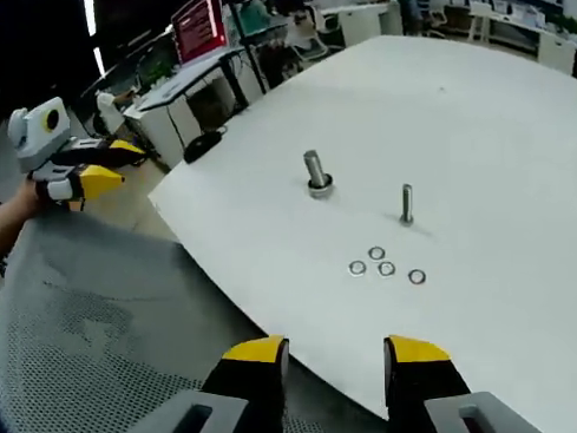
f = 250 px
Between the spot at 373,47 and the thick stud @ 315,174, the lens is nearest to the thick stud @ 315,174.
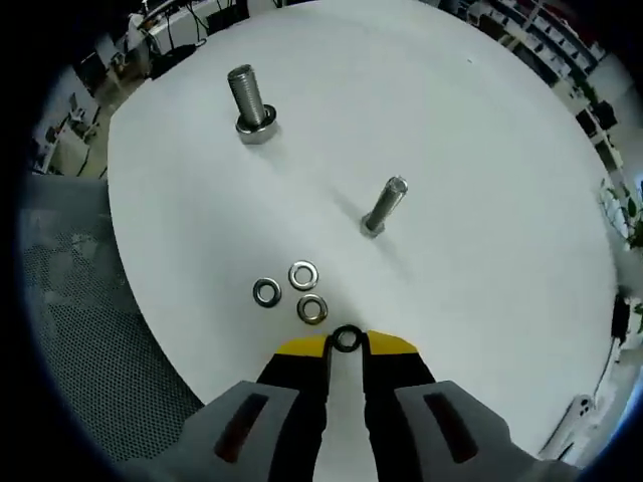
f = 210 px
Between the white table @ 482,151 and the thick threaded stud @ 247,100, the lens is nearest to the thick threaded stud.
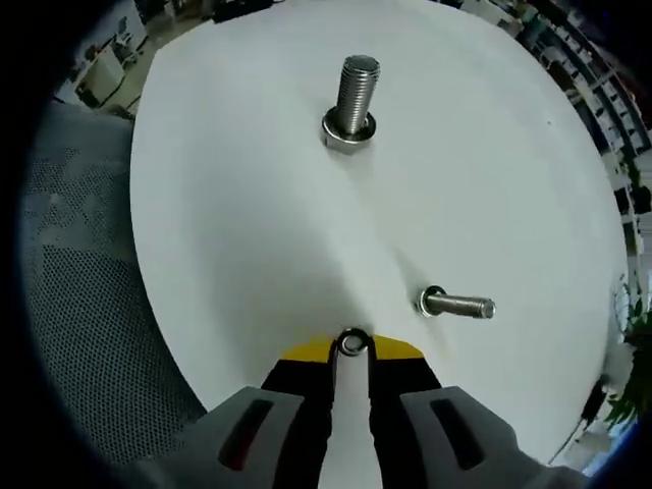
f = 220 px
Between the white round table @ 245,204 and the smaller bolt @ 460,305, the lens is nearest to the smaller bolt.
